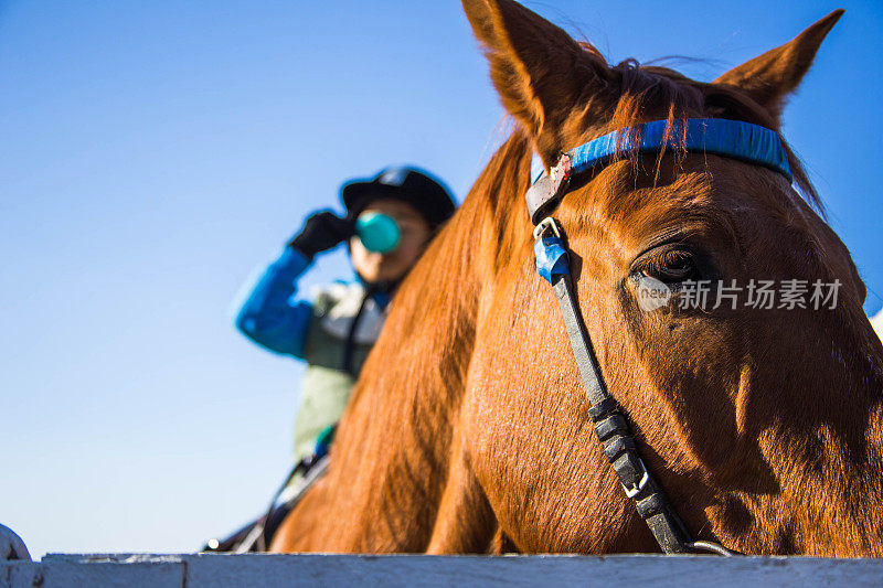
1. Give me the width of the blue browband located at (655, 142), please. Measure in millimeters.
29 millimeters.
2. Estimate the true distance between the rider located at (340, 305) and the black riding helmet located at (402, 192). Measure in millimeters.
305 millimeters.
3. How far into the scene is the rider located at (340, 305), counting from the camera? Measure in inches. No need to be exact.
68 inches.
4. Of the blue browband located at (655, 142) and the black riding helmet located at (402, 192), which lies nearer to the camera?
The blue browband.
